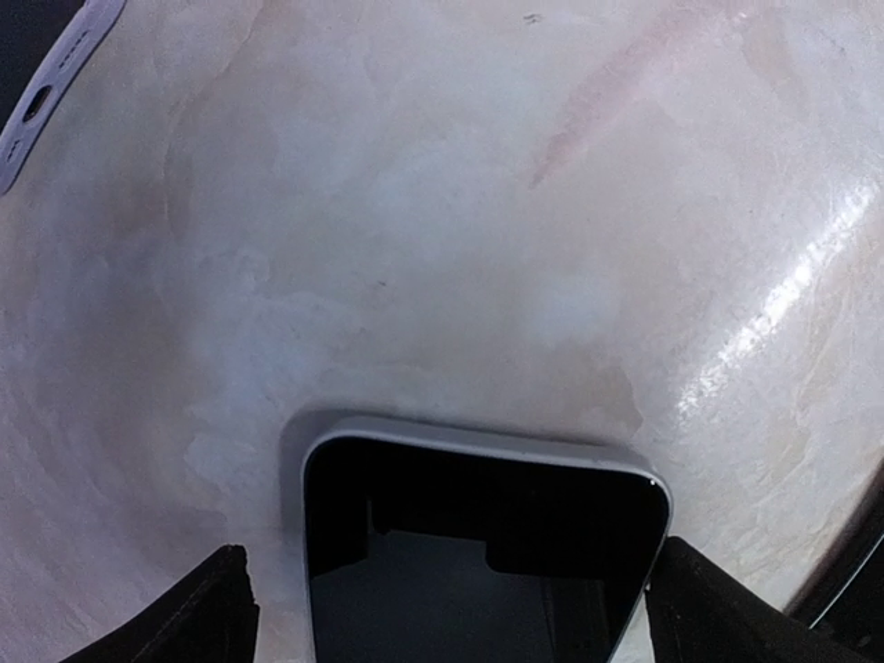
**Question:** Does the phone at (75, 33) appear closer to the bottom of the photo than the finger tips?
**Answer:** No.

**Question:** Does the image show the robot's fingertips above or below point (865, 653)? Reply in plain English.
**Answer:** In the image, the robot's fingertips are above point (865, 653).

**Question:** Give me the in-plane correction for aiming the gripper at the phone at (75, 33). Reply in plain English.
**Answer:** 82 mm left and 114 mm up, roughly.

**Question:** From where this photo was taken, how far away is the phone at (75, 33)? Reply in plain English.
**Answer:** 71 mm, roughly.

